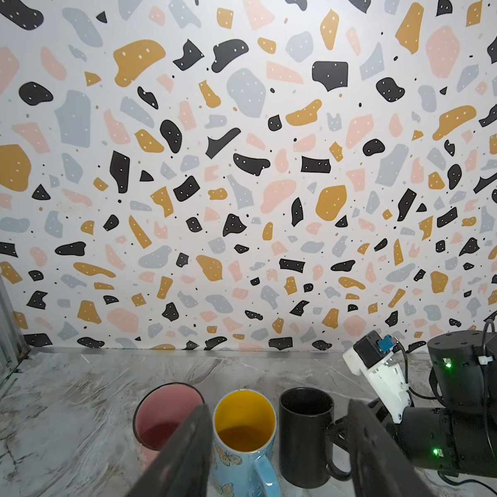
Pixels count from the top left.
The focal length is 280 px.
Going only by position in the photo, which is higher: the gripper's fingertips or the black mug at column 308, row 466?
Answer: The gripper's fingertips
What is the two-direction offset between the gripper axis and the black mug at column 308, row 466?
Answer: 43 millimetres right, 333 millimetres down
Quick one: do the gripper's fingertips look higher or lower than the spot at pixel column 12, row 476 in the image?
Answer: Higher
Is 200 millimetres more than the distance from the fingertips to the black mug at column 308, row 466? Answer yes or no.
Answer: No
